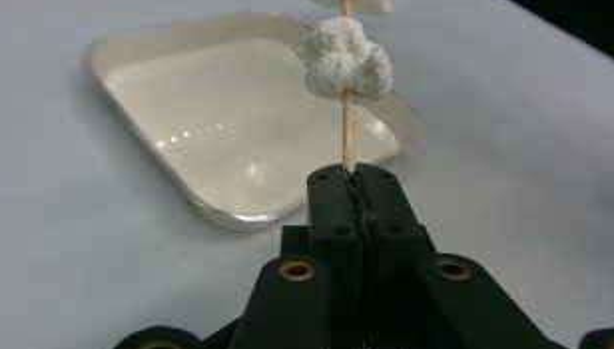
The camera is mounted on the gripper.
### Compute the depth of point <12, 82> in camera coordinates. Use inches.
9.0 inches.

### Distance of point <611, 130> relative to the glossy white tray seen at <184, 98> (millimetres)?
330 millimetres.

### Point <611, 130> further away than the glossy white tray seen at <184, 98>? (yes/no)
Yes.

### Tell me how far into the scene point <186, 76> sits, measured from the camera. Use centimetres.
26.4 centimetres.

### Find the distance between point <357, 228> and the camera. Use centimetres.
8.5 centimetres.

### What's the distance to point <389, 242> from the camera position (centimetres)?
7.9 centimetres.

